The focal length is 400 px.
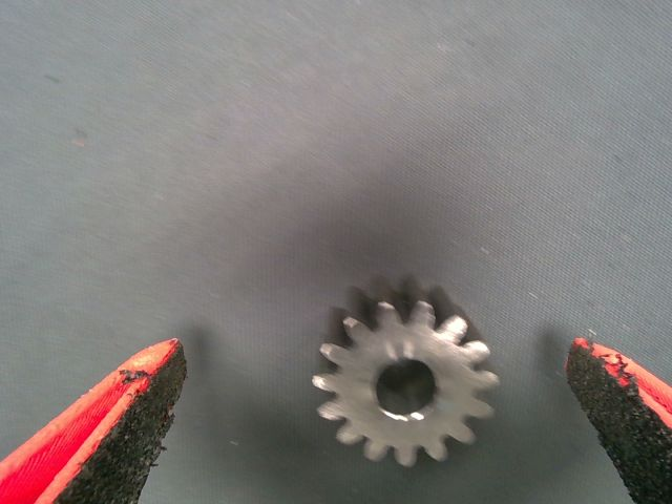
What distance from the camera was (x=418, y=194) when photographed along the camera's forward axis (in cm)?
9.8

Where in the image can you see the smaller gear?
(407, 383)

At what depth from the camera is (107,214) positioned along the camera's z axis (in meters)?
0.100

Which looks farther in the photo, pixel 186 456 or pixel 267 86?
pixel 186 456

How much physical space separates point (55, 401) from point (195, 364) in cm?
4.3

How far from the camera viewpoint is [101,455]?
6.4cm

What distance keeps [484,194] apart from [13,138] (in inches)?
4.54

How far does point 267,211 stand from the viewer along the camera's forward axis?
0.100 m

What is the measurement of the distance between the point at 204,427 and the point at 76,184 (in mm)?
73

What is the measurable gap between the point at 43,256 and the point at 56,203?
1.5 cm

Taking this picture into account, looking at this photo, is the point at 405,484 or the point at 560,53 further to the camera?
the point at 405,484

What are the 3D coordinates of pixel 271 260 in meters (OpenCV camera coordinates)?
(-0.018, 0.004, 0.102)

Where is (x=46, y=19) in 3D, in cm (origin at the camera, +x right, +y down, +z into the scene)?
(-6.7, -5.1, 9.1)

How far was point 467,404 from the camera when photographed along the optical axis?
0.084 m

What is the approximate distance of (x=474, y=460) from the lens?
0.112m

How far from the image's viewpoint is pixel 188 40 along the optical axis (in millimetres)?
91

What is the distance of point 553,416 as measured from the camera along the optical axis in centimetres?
11.0
